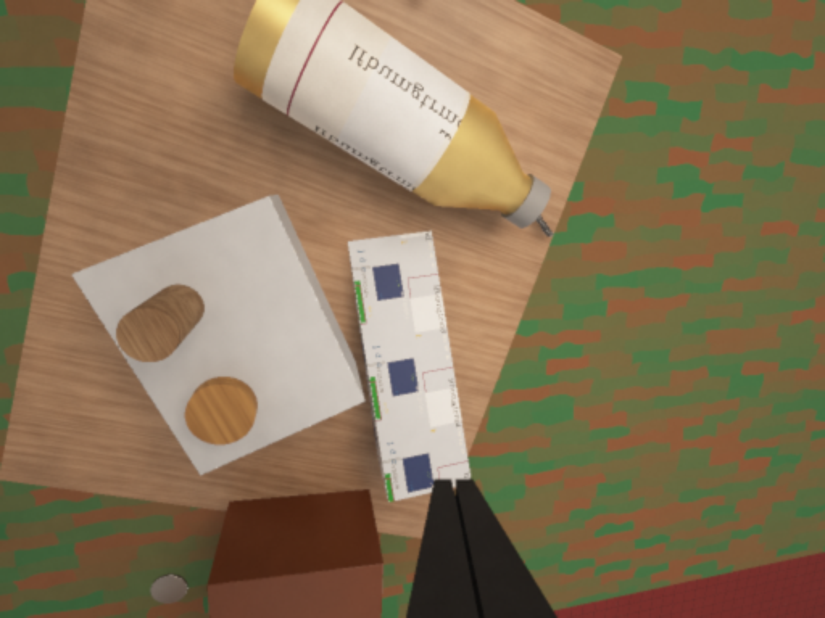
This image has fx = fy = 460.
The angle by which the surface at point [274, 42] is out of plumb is 72°.
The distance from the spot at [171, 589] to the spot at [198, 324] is 23.0 cm.
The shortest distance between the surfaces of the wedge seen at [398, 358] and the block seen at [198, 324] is 0.6 cm.
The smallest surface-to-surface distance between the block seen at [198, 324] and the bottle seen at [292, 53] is 4.1 cm.
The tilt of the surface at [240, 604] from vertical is 90°.
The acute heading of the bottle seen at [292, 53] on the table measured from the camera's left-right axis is 30°.
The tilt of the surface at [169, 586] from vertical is 90°.
